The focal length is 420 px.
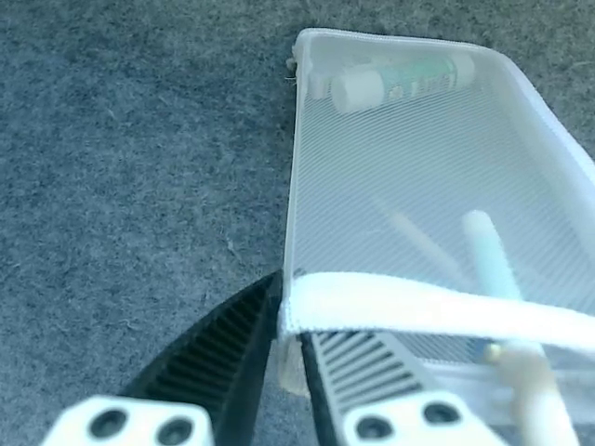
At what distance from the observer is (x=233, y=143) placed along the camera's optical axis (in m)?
0.26

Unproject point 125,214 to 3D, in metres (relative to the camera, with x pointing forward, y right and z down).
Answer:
(0.263, -0.107, -0.005)

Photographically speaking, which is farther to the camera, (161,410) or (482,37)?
(482,37)

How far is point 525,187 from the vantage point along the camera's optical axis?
24.5 centimetres

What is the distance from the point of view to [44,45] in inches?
10.29

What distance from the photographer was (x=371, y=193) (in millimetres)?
246

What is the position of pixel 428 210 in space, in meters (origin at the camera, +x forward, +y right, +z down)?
(0.244, 0.076, -0.006)

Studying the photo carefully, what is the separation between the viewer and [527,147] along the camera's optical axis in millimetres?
245

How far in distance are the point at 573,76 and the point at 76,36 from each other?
30.7cm

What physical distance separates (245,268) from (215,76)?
0.12 m

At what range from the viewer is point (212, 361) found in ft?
0.31

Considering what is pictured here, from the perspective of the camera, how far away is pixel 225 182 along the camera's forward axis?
0.857ft

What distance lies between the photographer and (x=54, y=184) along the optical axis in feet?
0.86

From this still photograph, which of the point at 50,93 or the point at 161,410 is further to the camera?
the point at 50,93

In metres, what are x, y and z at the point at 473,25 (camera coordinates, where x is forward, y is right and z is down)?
(0.258, 0.107, -0.120)

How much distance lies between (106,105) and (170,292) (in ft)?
0.40

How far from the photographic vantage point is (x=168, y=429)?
74 millimetres

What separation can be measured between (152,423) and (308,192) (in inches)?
7.18

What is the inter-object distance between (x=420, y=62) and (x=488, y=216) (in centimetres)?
9.8

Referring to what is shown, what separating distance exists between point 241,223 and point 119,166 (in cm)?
8.3
